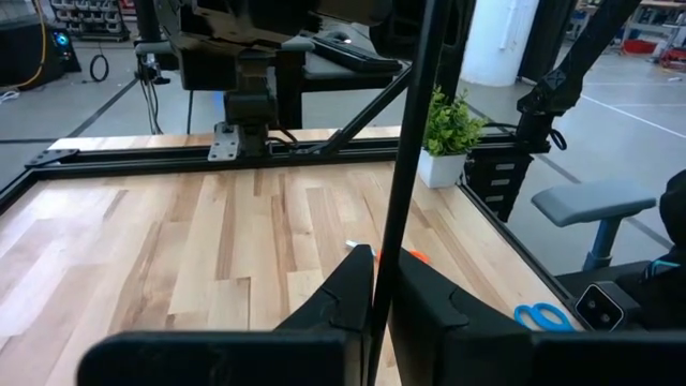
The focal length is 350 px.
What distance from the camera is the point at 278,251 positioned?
472 millimetres

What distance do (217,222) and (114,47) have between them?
6107 mm

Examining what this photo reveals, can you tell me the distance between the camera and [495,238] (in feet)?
1.690

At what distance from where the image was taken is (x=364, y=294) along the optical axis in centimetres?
7.1

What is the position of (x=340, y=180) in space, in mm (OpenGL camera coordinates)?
(-11, 29, -639)

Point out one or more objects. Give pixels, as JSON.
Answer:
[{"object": "thin brush", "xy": [402, 161]}]

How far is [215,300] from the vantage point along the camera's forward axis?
1.304 feet

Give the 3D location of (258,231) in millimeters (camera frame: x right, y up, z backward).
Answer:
(-128, -51, -508)

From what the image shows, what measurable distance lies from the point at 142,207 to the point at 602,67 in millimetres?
6634

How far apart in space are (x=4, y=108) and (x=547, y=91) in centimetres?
437.1

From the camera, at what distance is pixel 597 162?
2727mm

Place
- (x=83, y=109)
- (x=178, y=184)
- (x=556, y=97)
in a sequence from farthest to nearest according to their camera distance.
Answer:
1. (x=83, y=109)
2. (x=556, y=97)
3. (x=178, y=184)

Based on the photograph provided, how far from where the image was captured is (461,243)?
0.502m

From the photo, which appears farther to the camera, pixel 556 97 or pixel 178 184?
pixel 556 97

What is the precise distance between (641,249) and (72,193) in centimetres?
244.0

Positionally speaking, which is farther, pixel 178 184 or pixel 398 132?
pixel 398 132

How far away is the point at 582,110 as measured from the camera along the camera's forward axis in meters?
3.792

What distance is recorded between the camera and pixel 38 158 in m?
0.619
